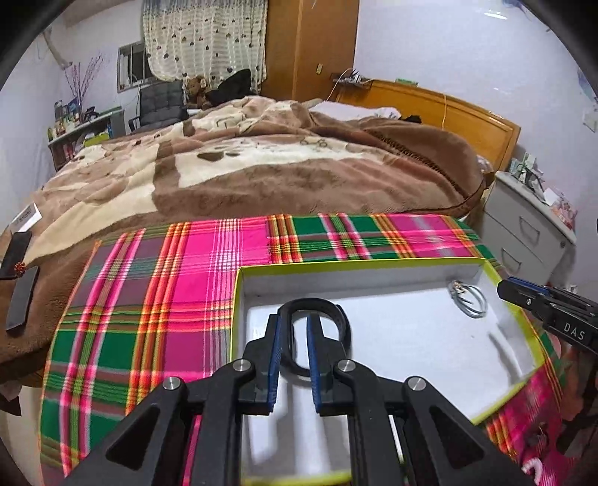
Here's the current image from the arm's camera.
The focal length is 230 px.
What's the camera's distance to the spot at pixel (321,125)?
39 inches

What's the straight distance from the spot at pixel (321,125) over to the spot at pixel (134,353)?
45 inches

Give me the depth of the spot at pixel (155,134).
32 inches

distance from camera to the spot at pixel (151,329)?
6 inches

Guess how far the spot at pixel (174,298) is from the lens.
7 inches

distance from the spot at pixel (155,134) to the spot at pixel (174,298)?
42 inches

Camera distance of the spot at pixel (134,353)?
6 inches

